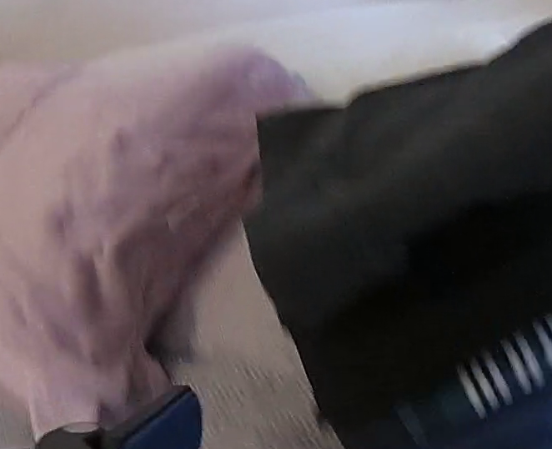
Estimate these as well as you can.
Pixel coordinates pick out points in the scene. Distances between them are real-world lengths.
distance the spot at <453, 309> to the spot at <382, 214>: 57 mm
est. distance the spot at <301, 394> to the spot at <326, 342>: 314 mm
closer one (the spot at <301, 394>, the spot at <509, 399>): the spot at <509, 399>
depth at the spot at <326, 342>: 280 mm
